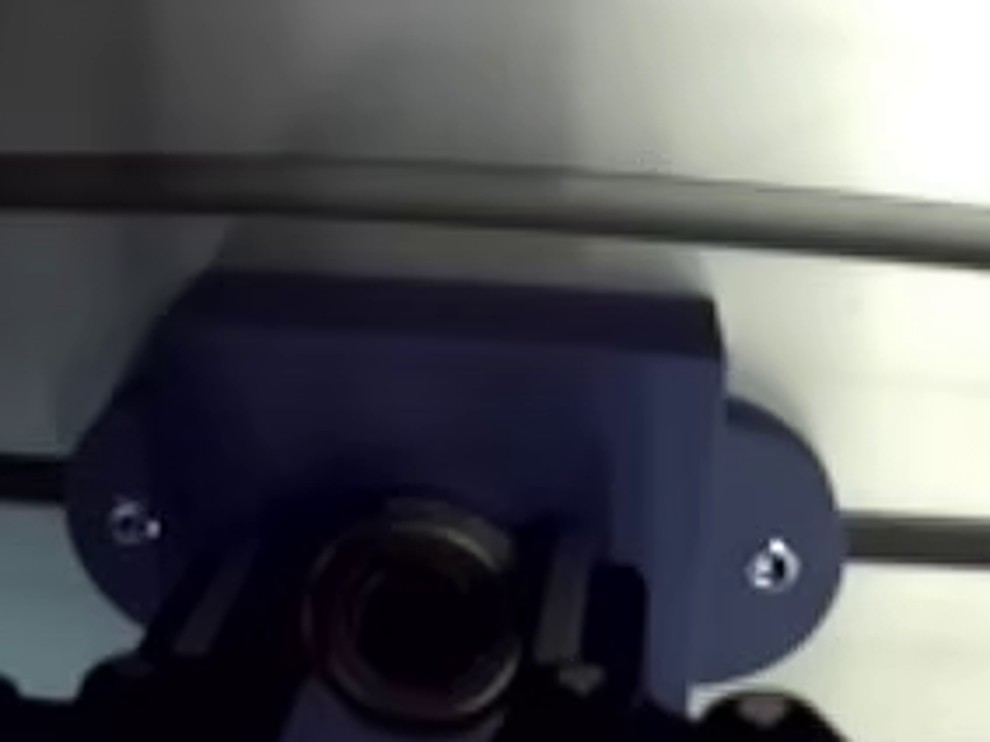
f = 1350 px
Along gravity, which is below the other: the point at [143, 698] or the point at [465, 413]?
the point at [465, 413]

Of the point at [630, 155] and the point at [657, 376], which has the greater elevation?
the point at [657, 376]

